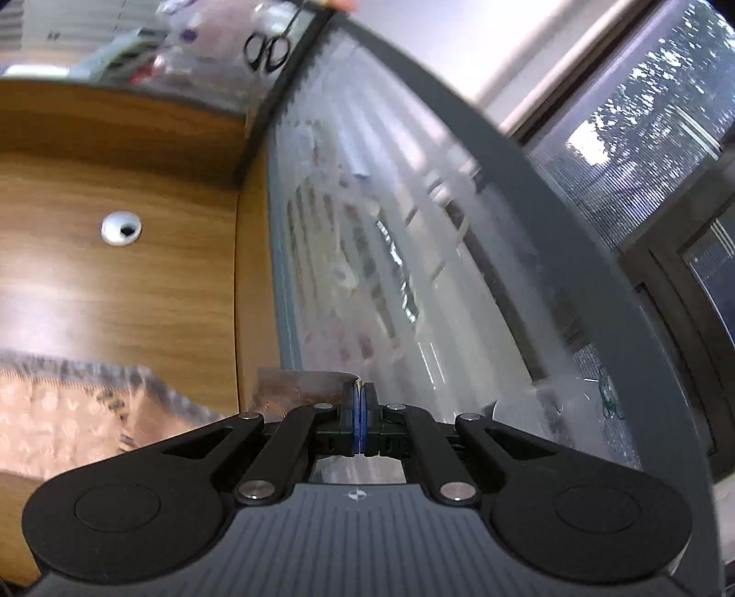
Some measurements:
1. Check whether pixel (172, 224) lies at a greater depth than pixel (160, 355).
yes
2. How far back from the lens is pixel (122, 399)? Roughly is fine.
Measured from the camera, pixel (122, 399) is 0.27 m away.
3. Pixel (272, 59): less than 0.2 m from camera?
no
